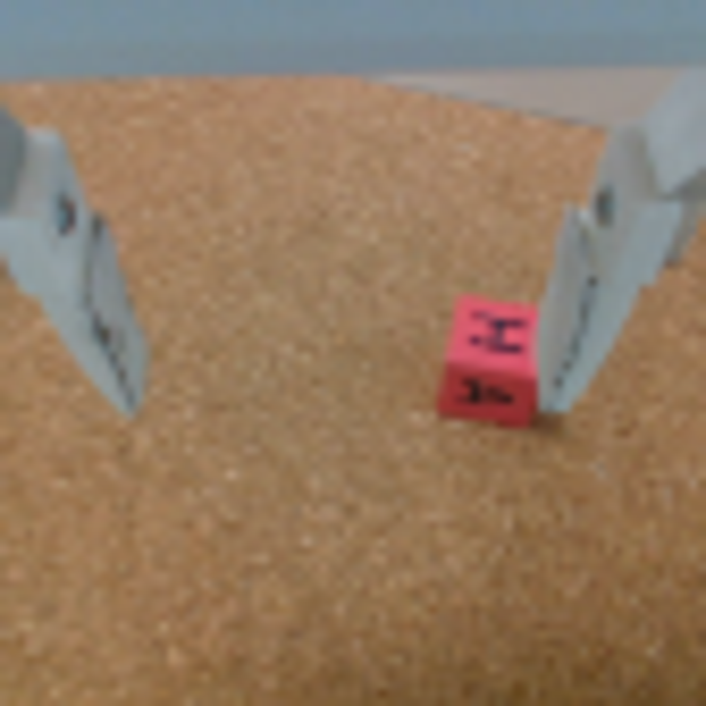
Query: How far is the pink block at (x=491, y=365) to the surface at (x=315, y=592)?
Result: About 100 mm apart.
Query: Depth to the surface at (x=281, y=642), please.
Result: It's about 284 mm away.
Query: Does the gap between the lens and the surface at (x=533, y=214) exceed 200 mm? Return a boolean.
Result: true
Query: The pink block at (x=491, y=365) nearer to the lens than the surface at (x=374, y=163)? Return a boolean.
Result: true
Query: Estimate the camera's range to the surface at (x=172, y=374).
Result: Around 349 mm.
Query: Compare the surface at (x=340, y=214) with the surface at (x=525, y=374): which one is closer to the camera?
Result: The surface at (x=525, y=374) is the nearer one.
